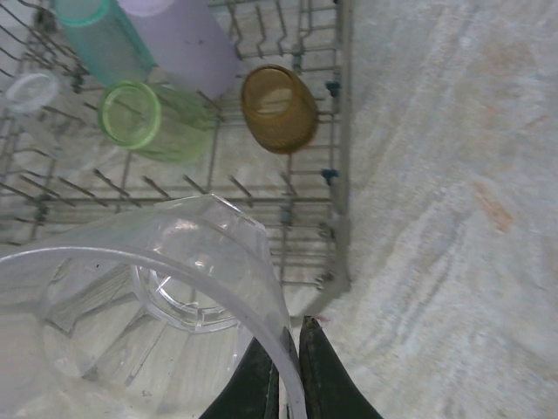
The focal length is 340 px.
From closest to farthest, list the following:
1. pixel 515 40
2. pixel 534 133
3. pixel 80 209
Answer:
pixel 534 133, pixel 515 40, pixel 80 209

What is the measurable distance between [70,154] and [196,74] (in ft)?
0.802

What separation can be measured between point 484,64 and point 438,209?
18.4 centimetres

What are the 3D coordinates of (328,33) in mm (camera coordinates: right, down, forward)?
(60, -231, 444)

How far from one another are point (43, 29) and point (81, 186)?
0.279 metres

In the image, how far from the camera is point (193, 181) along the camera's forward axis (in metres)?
0.418

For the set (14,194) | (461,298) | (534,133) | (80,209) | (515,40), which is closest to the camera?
(461,298)

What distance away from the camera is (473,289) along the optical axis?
0.320m

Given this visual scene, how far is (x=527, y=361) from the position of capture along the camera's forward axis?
0.294m

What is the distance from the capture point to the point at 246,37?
0.469m

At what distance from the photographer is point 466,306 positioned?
0.317 m

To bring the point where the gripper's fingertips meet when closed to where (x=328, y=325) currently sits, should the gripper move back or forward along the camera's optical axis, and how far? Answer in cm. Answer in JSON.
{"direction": "forward", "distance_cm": 23.7}

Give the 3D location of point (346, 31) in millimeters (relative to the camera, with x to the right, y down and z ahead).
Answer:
(83, -230, 437)

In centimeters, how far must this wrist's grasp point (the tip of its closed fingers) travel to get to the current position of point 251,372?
3.3

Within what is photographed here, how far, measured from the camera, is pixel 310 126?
0.319 m

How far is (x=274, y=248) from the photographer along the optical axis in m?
0.372

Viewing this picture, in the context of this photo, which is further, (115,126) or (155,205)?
(155,205)

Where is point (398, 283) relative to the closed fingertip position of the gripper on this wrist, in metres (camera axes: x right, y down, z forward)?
(0.113, 0.037, 0.240)

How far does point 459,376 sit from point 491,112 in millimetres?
272

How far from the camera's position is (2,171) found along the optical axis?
1.596 feet

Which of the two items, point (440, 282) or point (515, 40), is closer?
point (440, 282)

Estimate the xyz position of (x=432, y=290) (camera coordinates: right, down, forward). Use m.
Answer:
(0.144, 0.077, 0.327)

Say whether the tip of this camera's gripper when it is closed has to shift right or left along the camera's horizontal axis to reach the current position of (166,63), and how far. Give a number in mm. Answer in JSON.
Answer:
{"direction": "left", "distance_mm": 118}

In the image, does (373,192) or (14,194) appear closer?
(373,192)

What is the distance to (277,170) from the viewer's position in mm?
398

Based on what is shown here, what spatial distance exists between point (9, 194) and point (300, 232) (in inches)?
16.34

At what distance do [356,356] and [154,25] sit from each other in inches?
13.70
